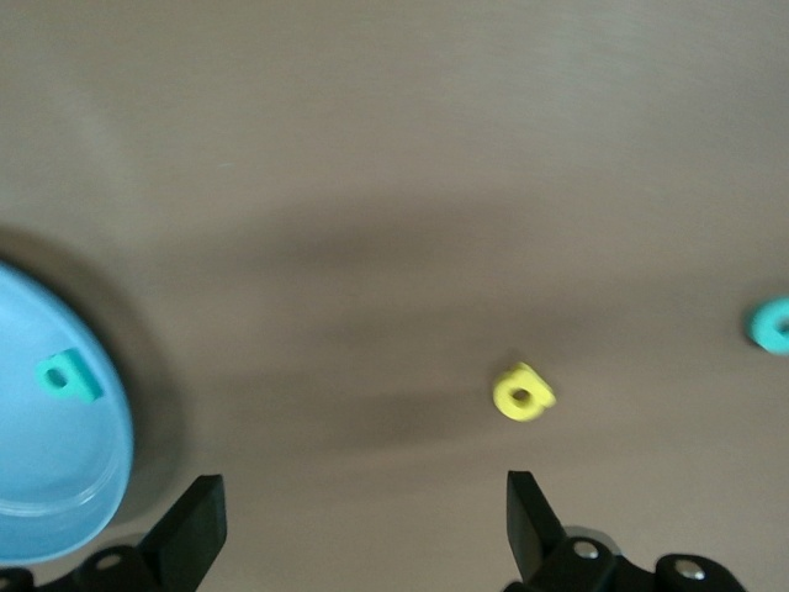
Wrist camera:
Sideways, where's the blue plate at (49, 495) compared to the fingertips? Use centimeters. 20.2 cm left, more or less.
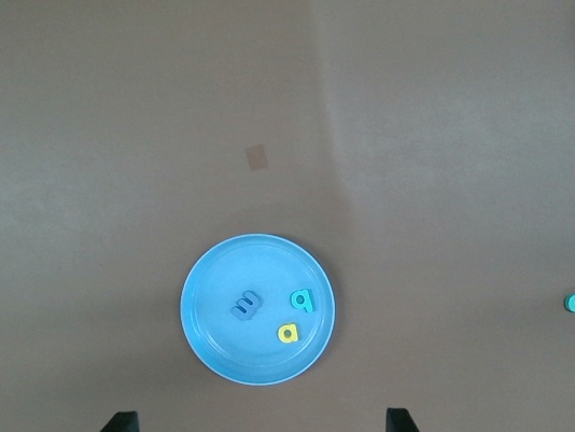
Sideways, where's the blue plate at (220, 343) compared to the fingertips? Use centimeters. 8.5 cm left, more or less.
